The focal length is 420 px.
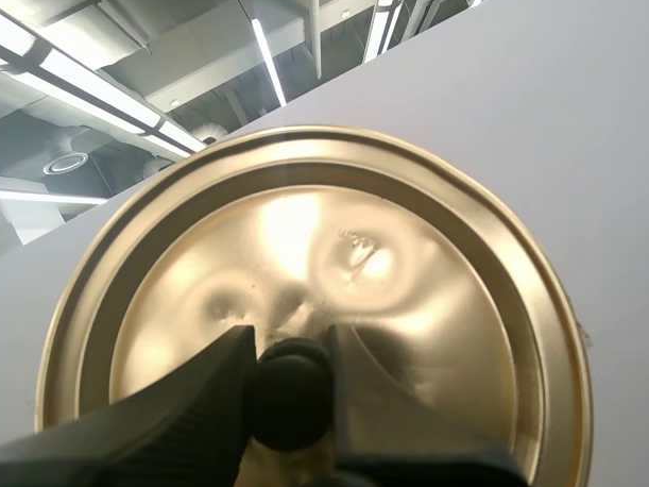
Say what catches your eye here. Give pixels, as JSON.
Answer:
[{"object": "gold lid", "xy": [415, 266]}]

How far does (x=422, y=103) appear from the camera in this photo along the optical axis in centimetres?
34.5

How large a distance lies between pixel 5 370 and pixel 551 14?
1.733 ft

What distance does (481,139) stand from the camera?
336mm

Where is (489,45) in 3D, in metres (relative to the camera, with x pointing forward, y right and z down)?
(0.357, 0.145, -0.175)

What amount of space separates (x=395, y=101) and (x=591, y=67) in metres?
0.172

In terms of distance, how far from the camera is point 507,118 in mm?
339

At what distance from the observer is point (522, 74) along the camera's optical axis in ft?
1.140

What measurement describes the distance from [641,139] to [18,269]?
50.4cm

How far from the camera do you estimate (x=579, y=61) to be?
34.6cm

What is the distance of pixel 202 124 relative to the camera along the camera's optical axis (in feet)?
6.582

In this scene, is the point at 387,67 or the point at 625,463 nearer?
the point at 625,463

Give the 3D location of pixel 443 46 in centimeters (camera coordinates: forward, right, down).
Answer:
(35.9, 10.5, -17.4)

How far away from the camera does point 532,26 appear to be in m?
0.358

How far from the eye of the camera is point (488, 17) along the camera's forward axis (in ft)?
1.196

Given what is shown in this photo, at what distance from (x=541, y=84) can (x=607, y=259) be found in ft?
0.513
